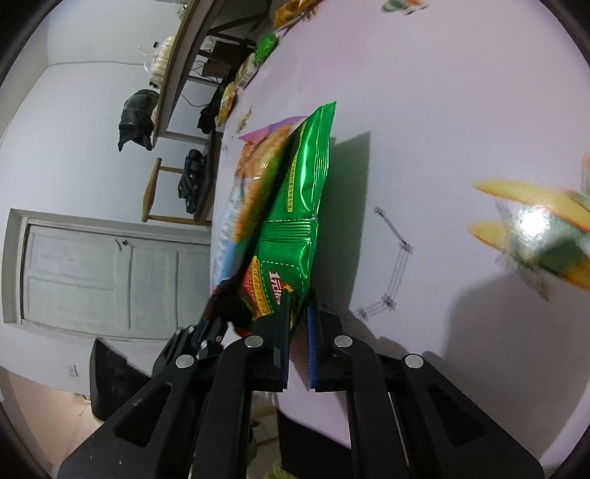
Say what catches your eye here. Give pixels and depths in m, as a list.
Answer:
- yellow wrapper (261, 175): 0.136 m
- green foil bag (302, 192): 0.115 m

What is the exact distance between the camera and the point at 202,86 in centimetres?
119.3

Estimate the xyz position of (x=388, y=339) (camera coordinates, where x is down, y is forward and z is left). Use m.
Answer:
(0.048, 0.099, -0.043)

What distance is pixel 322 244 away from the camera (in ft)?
0.49

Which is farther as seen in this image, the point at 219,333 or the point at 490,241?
the point at 219,333

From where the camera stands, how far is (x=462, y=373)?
0.06 metres

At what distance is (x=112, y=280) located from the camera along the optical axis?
48.37 inches

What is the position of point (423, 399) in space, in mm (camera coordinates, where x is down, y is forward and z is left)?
(44, 45, -34)

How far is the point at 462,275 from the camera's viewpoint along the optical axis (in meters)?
0.07

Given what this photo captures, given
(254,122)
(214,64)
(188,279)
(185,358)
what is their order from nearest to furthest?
(185,358) < (254,122) < (214,64) < (188,279)

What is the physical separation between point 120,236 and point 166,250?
1.352ft

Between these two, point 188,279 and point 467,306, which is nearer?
point 467,306

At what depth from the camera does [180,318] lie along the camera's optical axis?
1495 millimetres

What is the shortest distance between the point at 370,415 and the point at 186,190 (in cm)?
111.6

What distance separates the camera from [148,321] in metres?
1.34

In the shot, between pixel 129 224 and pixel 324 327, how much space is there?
166.6cm

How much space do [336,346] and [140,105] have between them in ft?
4.03

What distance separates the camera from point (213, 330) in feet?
0.56
